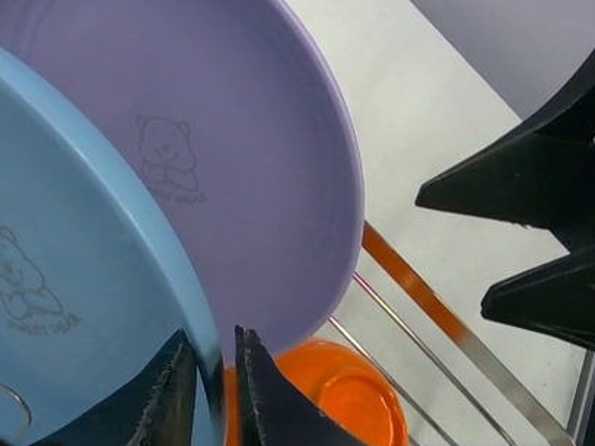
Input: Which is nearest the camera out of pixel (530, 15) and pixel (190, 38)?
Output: Pixel (190, 38) is nearer the lens.
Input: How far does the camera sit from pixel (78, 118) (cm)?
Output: Its depth is about 12.4 cm.
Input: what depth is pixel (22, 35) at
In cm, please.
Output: About 23.4 cm from the camera.
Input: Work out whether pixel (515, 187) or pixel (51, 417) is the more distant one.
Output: Pixel (515, 187) is more distant.
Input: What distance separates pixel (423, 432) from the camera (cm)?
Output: 39.9 cm or so.
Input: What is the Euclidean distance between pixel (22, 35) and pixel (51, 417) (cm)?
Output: It comes to 15.7 cm.
